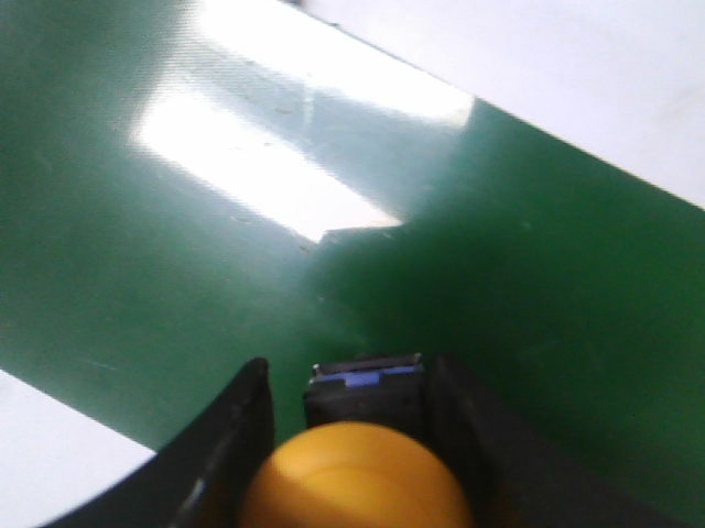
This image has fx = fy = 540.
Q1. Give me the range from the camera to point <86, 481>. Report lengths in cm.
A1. 25.1 cm

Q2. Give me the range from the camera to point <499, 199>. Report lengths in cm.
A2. 17.0 cm

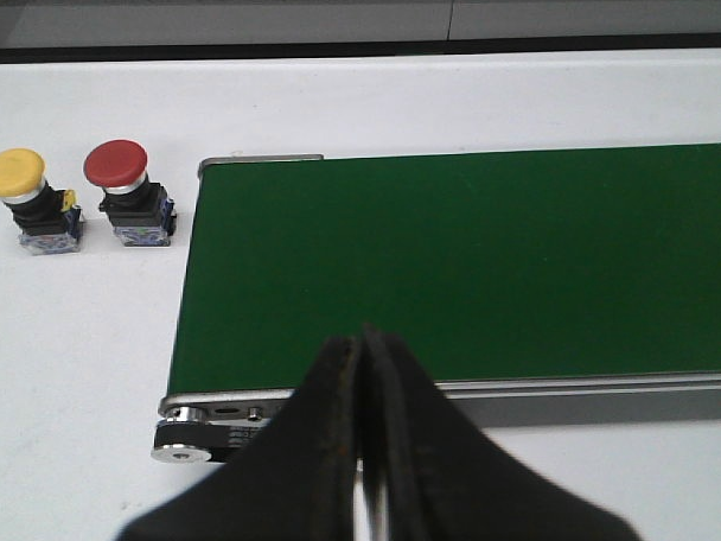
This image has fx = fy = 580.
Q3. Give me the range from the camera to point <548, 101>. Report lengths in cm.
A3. 49.0 cm

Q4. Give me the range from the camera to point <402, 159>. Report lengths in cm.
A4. 36.5 cm

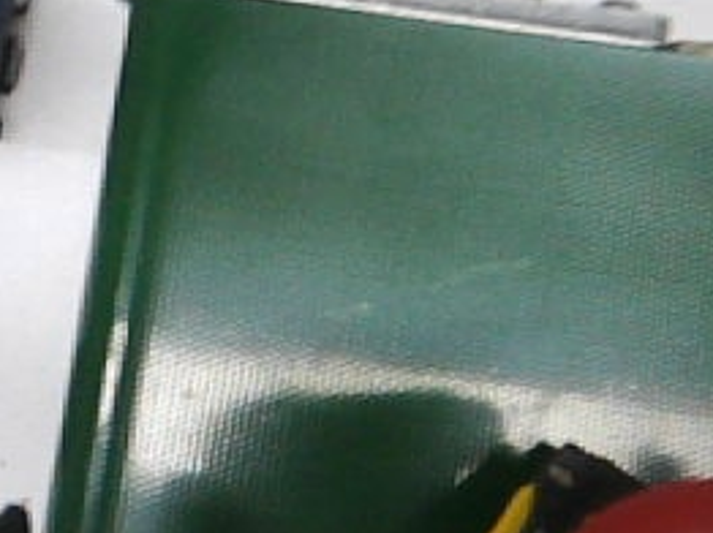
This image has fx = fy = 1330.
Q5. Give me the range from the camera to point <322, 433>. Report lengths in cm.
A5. 18.9 cm

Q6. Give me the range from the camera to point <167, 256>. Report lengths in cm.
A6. 19.3 cm

